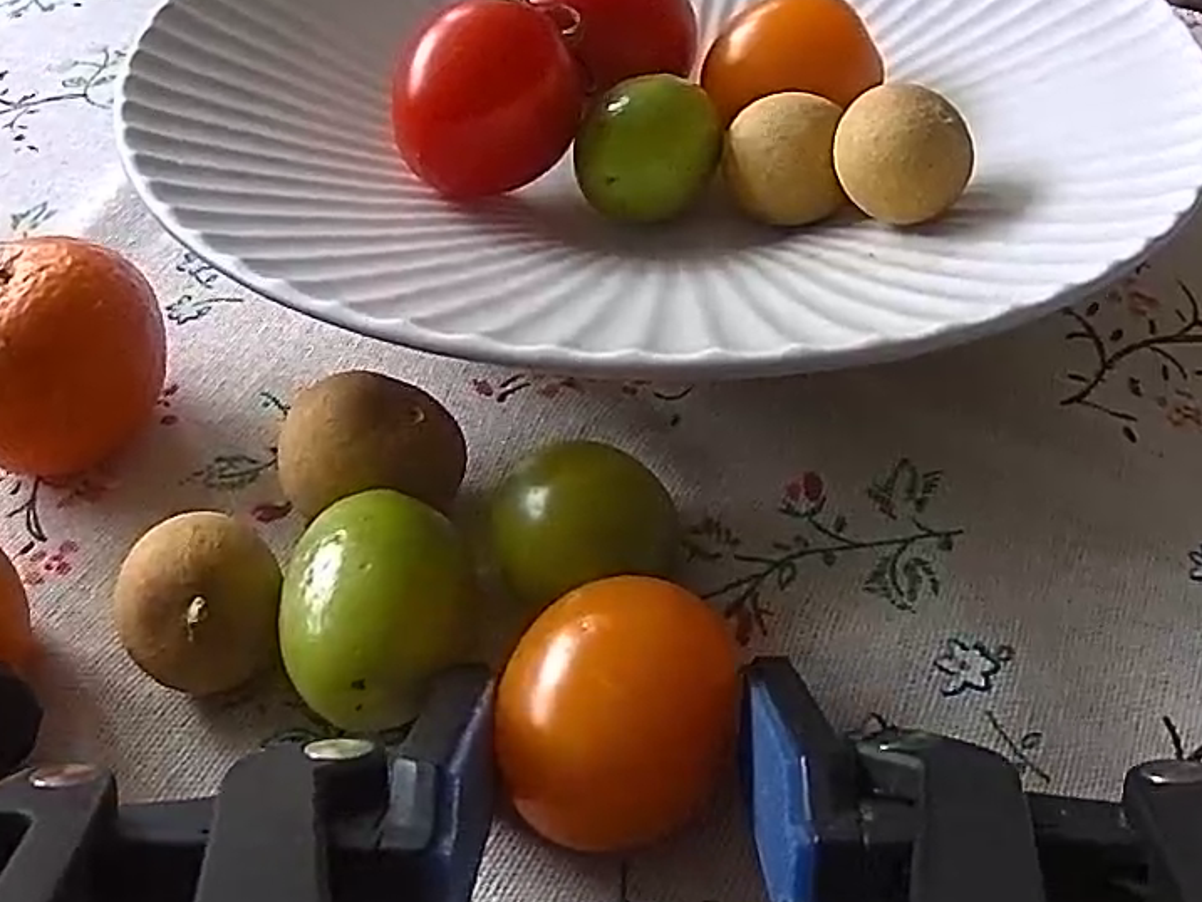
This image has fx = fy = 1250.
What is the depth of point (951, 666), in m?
0.165
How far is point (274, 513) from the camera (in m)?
0.192
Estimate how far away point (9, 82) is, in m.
0.301
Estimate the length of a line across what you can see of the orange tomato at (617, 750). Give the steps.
True size ~ 3.1 cm
Edges: (617, 575), (617, 854)
Apparent size = 854 - 575 = 279 px
